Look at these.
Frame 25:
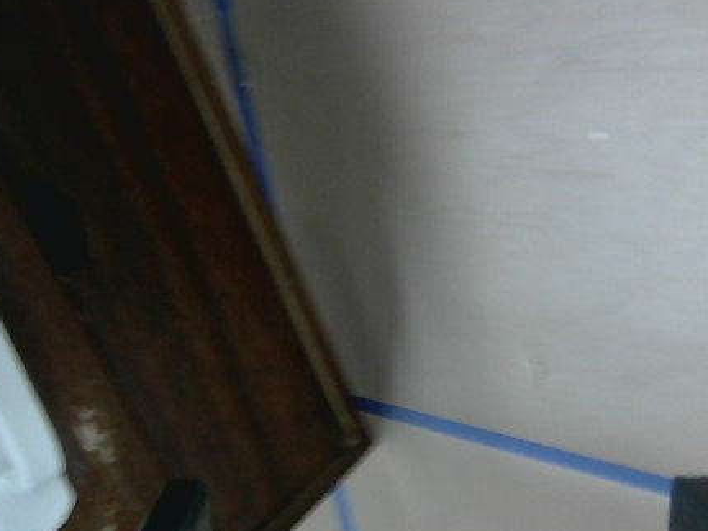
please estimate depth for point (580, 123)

I'd estimate 271 mm.

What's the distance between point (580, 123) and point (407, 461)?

They're about 211 mm apart.

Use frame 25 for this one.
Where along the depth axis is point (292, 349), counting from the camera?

That's 377 mm.

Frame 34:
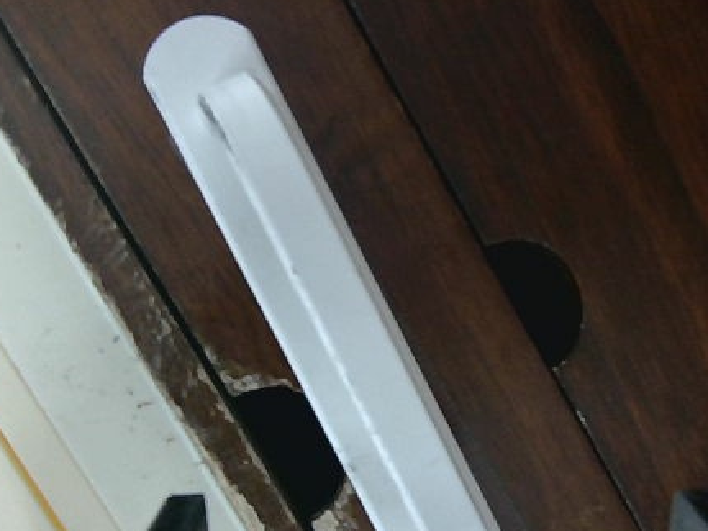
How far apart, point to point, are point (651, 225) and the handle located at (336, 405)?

Around 106 mm.

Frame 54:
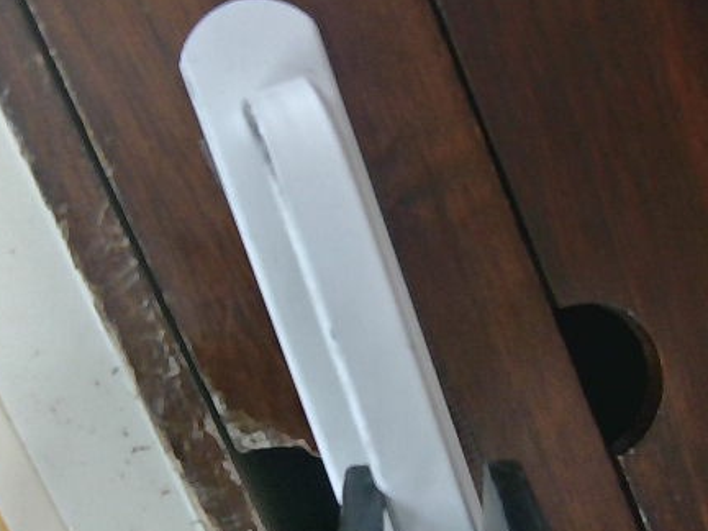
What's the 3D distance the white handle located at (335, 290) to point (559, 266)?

About 61 mm apart.

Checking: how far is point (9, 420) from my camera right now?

Roughly 170 mm from the viewpoint.

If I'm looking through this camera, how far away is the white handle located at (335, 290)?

Close to 145 mm.

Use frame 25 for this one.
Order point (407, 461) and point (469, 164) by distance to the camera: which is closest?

Looks like point (469, 164).

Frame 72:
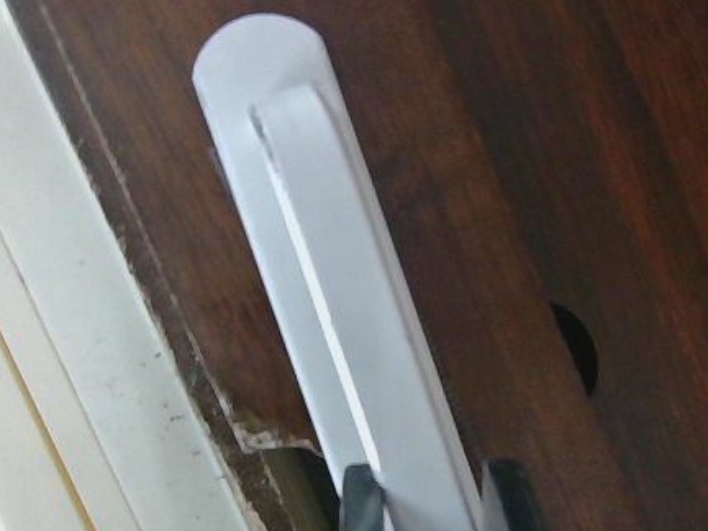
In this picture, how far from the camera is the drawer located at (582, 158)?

Close to 226 mm.

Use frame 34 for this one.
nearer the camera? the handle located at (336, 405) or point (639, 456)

That's the handle located at (336, 405).

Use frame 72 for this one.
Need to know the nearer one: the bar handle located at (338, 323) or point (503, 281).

That's the bar handle located at (338, 323).

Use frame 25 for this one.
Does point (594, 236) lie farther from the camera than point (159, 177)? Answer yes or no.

No

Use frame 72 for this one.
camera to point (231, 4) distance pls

178 mm, roughly.

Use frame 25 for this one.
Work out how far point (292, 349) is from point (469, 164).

About 133 mm.

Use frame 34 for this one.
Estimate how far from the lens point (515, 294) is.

About 213 mm.

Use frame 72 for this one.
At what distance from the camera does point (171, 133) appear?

176 mm, roughly.

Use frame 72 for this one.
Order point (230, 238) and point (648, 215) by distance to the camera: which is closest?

point (230, 238)

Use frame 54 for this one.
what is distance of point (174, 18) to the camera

167 mm.

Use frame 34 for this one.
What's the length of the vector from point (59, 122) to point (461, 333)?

About 118 mm.

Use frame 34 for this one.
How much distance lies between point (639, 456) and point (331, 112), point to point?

131 mm

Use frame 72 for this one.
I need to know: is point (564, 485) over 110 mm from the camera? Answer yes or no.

Yes

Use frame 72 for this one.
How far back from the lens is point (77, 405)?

216 mm, roughly.

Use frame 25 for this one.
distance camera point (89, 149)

Looks like 314 mm.

